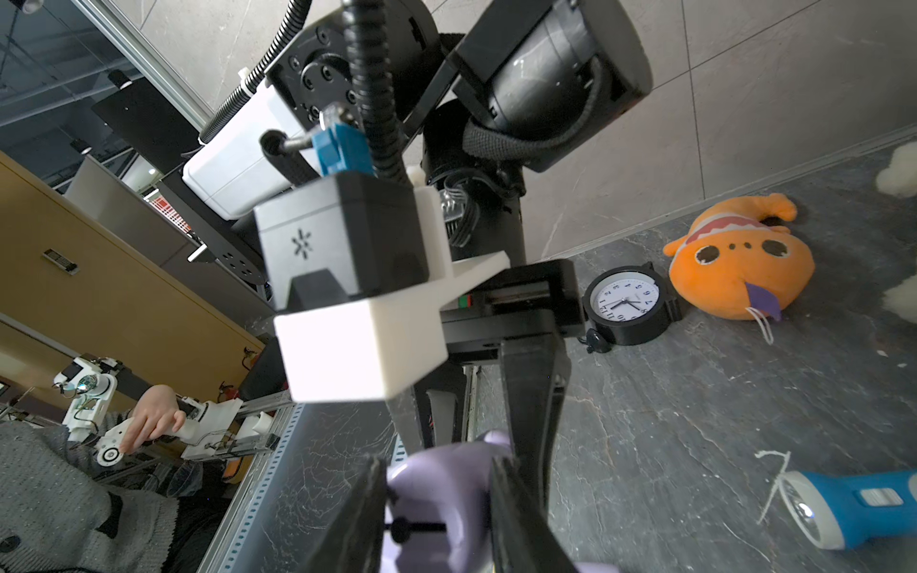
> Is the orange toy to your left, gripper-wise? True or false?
False
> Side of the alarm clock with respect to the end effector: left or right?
Right.
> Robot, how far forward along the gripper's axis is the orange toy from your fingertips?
Looks like 0.247 metres.
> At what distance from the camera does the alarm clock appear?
Roughly 0.444 metres.
